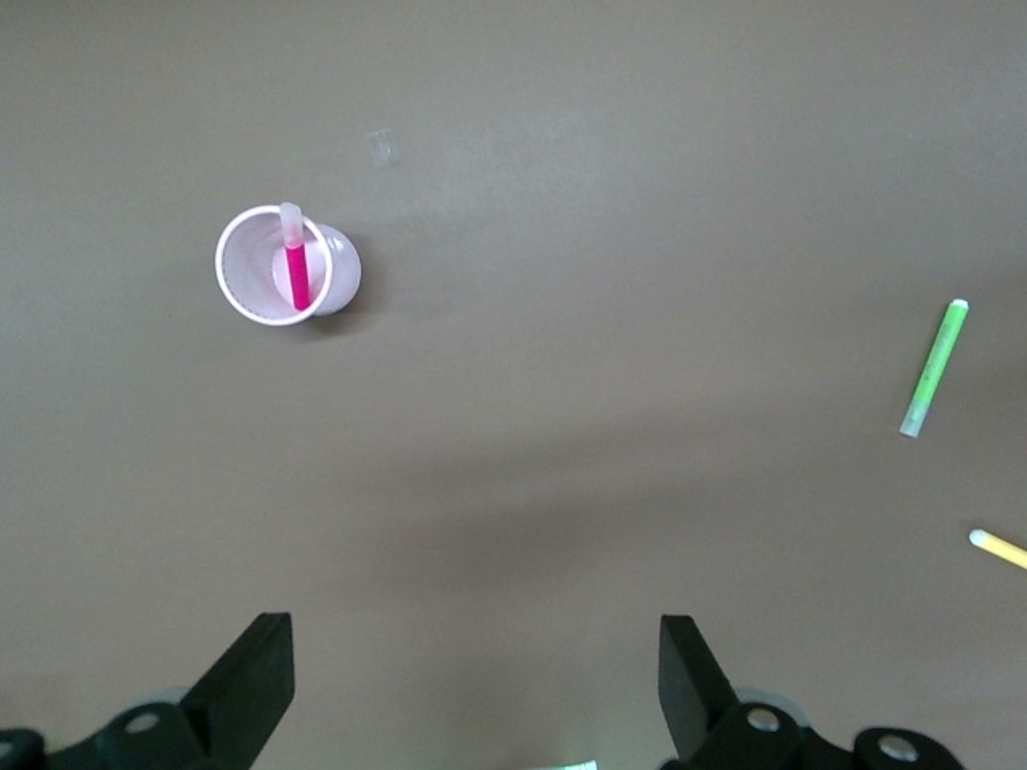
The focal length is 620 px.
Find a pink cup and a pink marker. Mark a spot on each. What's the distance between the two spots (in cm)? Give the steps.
Pink cup: pixel (244, 275), depth: about 51.4 cm
Pink marker: pixel (300, 271), depth: about 51.1 cm
Difference across the image: about 4.8 cm
Depth difference = 51.4 - 51.1 = 0.3 cm
Straight-line distance = sqrt(difference across the image^2 + depth difference^2) = sqrt(4.8^2 + 0.3^2) = 4.8 cm
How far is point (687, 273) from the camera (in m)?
0.56
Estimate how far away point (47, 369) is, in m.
0.59
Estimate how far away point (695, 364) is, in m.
0.58
